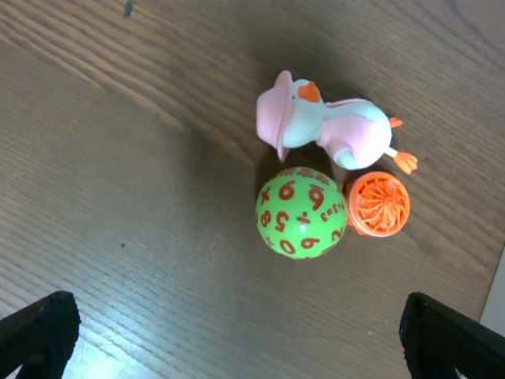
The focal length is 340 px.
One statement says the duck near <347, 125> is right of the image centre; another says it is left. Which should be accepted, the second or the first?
the first
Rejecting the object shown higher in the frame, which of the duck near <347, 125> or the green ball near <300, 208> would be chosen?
the green ball
